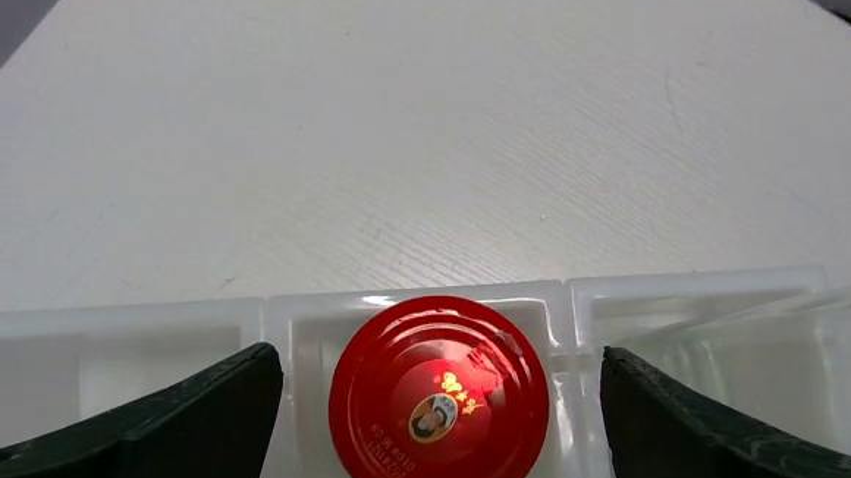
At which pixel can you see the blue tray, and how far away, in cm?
The camera can't see the blue tray from here.
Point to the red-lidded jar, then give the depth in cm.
(437, 428), 16.7 centimetres
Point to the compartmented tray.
(148, 335)
